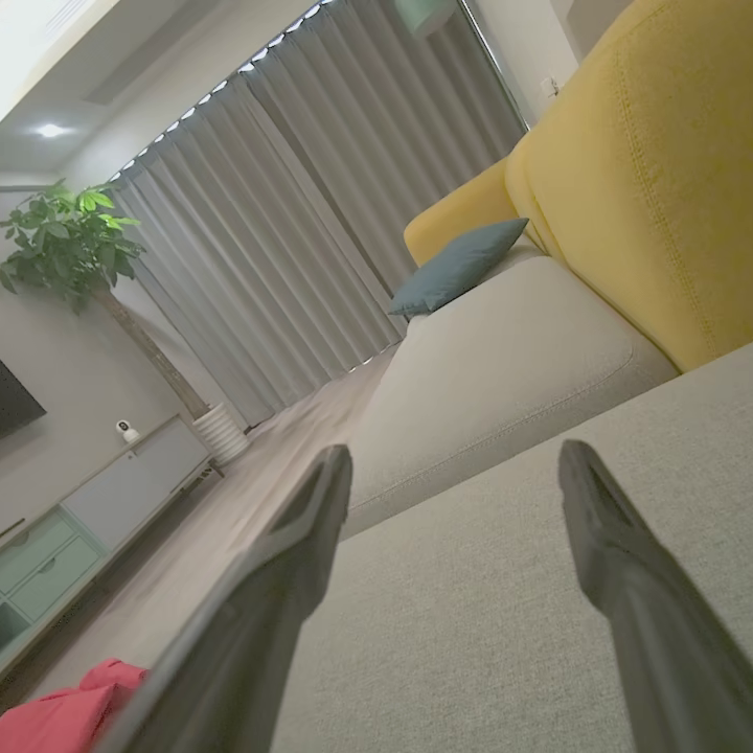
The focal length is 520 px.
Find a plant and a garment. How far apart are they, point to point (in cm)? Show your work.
Plant: pixel (72, 241), depth ≈ 300.7 cm
Garment: pixel (62, 716), depth ≈ 40.0 cm
Gap across the image ≈ 231.8 cm
Depth gap = 300.7 - 40.0 = 260.7 cm
Straight-line distance = sqrt(gap across the image^2 + depth gap^2) = sqrt(231.8^2 + 260.7^2) = 348.8 cm
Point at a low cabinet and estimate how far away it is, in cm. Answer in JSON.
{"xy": [18, 564], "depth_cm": 199.0}
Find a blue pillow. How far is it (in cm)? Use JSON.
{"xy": [457, 267], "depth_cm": 173.4}
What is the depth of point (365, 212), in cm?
363.2
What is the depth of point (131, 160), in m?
3.560
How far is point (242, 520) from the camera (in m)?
2.228
